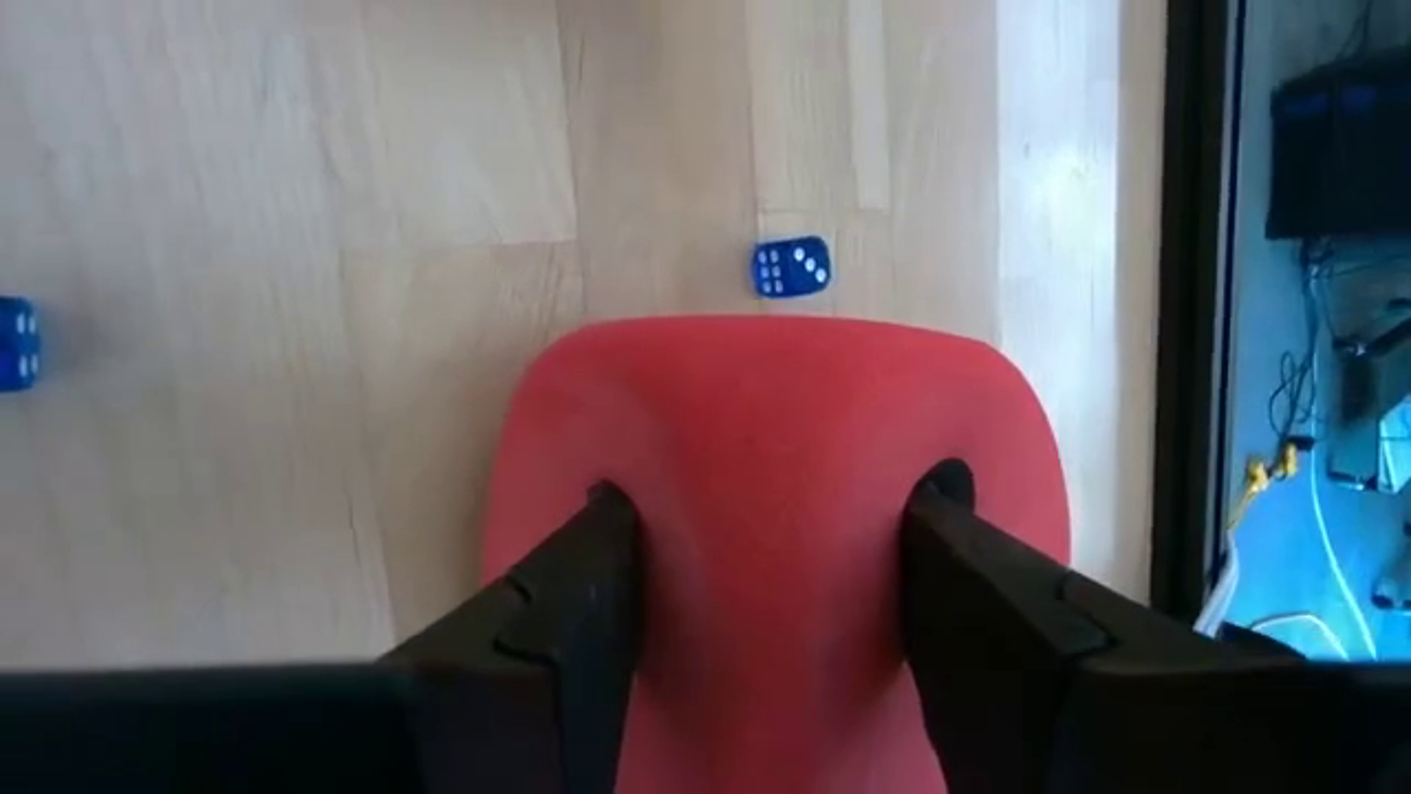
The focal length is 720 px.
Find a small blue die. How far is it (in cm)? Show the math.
Position in the image: (790, 267)
Endpoints: (750, 267), (830, 267)
Size in the image = 830 - 750 = 80 px
Real size: about 1.9 cm
Distance = focal length * real size / size in the image = 720 * 1.9 / 80 = 17.1 cm
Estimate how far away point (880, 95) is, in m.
0.174
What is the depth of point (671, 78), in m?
0.145
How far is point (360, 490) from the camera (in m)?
0.127
